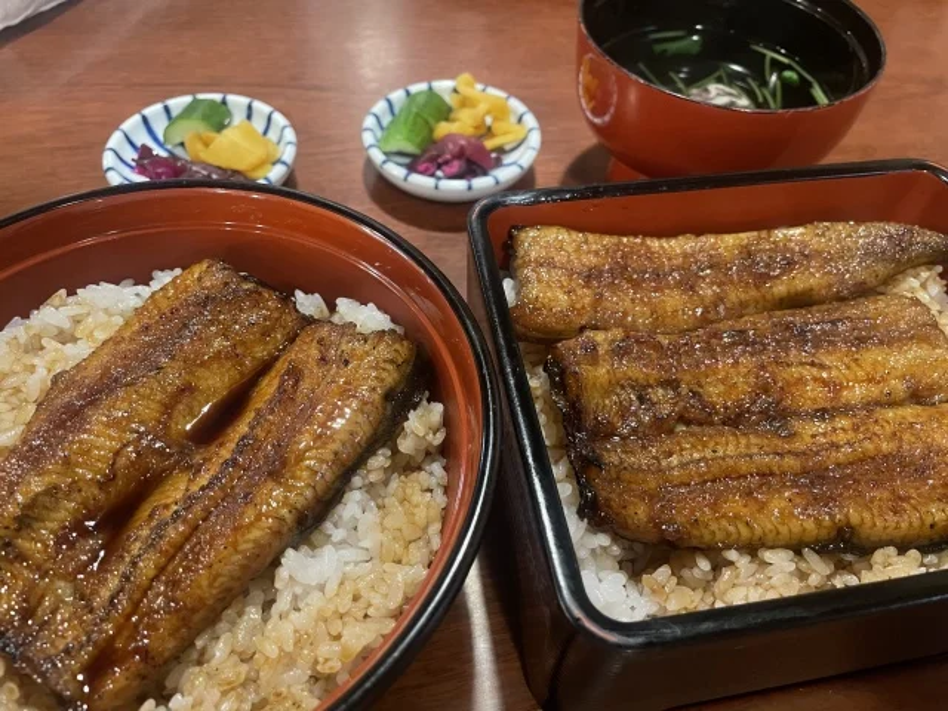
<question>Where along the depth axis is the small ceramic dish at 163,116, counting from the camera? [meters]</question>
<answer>0.509 meters.</answer>
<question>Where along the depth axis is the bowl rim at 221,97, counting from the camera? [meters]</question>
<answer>0.519 meters.</answer>
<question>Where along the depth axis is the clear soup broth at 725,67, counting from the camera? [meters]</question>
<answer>0.505 meters.</answer>
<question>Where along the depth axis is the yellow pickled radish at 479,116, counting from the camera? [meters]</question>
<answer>0.519 meters.</answer>
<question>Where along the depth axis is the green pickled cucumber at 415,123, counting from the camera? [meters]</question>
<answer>0.508 meters.</answer>
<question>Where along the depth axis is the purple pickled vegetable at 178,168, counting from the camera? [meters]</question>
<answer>0.478 meters.</answer>
